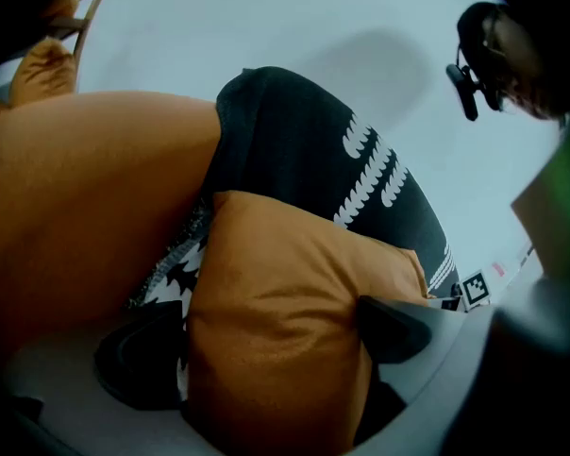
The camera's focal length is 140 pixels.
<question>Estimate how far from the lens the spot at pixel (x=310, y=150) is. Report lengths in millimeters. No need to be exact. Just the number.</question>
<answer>207</answer>
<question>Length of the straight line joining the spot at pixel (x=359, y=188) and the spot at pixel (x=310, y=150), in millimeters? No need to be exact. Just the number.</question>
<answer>114</answer>
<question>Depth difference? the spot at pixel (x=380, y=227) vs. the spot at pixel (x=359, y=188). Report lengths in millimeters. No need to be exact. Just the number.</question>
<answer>38</answer>
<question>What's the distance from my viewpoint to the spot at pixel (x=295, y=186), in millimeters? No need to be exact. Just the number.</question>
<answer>222</answer>
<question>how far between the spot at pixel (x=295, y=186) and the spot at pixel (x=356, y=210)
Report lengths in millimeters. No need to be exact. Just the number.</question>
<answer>130</answer>
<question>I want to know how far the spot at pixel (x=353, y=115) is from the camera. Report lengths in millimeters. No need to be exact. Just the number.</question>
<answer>204</answer>
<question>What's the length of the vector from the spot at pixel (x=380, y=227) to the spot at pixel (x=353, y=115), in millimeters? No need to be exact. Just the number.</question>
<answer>230</answer>
